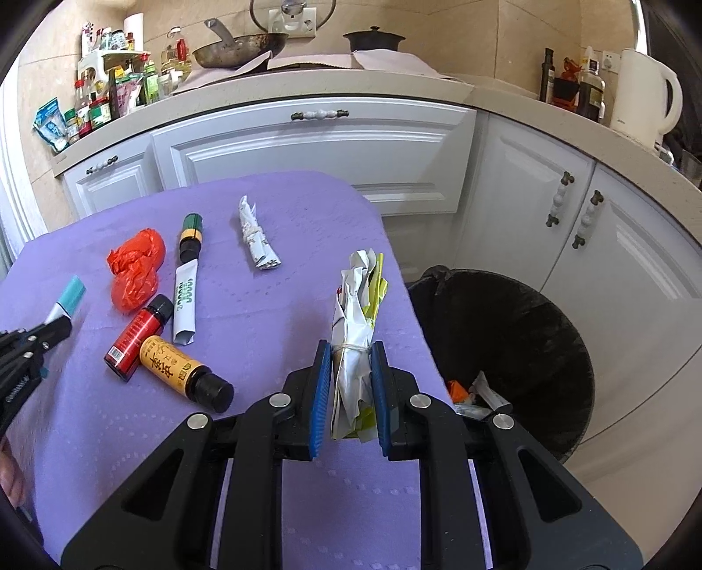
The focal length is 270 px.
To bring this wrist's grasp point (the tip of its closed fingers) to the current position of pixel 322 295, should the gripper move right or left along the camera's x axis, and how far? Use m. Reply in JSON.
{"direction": "left", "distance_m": 0.022}

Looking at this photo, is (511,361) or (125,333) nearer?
(125,333)

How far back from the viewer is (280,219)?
10.92 inches

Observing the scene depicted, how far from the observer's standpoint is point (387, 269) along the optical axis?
216 millimetres

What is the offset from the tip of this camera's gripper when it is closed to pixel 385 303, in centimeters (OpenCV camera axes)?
(2.2, -2.2, 5.9)

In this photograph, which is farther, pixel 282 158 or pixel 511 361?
pixel 282 158

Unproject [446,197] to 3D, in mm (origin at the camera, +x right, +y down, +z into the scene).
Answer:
(265, -240, 700)

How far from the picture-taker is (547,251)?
1.493 feet

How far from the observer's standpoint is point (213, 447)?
0.057 m

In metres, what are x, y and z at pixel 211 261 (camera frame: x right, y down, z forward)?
(-0.131, -0.020, 0.228)

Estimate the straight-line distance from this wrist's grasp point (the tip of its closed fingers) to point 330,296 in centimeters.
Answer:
7.3

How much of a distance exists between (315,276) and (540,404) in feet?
1.102

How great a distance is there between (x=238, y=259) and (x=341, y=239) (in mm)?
97

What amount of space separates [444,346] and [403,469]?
0.979 feet

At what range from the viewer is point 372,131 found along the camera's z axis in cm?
54.0

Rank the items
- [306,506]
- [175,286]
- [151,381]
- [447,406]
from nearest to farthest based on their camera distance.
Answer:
[447,406] < [306,506] < [151,381] < [175,286]

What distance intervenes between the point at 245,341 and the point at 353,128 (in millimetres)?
531

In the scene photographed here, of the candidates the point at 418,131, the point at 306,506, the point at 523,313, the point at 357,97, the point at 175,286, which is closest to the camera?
the point at 306,506

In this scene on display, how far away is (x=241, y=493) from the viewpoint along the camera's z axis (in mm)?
40

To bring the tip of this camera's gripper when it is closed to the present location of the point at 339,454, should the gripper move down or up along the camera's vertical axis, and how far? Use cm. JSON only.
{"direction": "down", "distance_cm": 4.8}

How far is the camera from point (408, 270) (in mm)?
939

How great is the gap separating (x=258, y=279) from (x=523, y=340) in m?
0.355

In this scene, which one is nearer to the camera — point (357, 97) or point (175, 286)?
point (175, 286)

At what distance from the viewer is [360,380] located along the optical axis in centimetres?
10.4

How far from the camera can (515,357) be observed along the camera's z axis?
1.124ft

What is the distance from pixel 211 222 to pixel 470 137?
2.080 ft

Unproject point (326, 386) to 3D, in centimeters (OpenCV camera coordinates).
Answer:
(-0.9, 3.8, 9.4)
